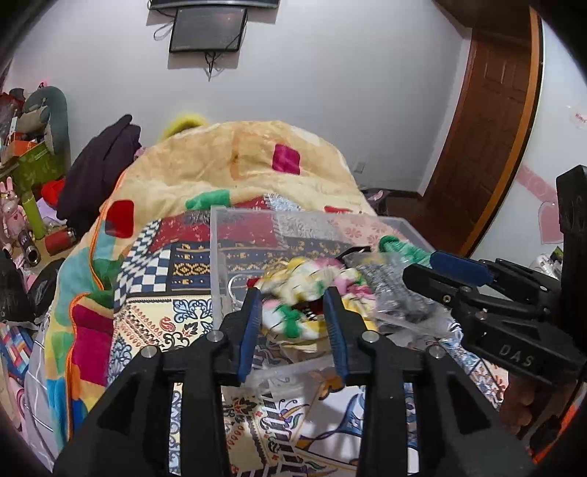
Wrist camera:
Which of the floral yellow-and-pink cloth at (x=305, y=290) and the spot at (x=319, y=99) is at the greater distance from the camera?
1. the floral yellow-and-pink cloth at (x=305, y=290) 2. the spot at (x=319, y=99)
2
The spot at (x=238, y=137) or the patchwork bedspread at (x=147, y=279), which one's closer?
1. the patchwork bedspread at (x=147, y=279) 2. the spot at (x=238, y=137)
1
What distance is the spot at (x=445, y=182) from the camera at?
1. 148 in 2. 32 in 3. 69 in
3
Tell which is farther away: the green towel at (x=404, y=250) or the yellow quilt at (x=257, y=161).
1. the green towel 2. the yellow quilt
2
